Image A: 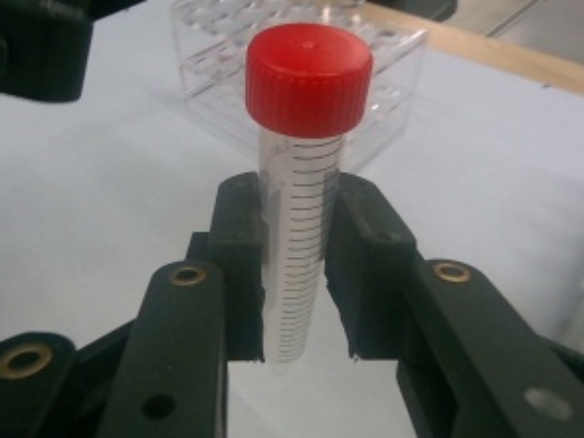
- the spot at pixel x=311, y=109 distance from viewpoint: 0.063 metres.
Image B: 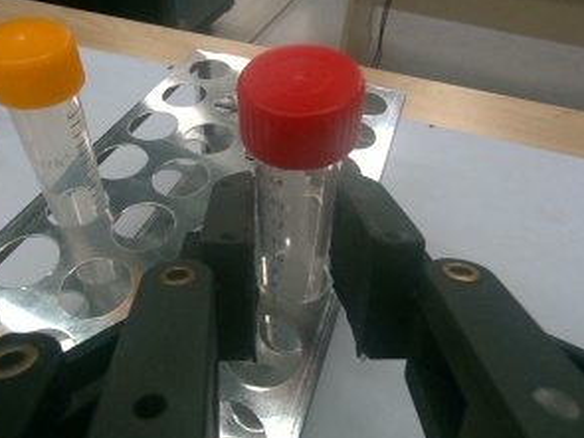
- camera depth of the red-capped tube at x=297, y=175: 0.070 metres.
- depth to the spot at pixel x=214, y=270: 0.075 metres.
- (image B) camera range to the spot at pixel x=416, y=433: 0.166 metres.
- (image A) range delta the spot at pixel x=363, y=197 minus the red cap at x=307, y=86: 0.028 metres.
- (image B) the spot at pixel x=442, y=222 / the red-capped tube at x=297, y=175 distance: 0.190 metres.
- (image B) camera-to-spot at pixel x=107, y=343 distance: 0.069 metres.
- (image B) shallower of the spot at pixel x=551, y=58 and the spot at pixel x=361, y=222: The spot at pixel x=361, y=222.
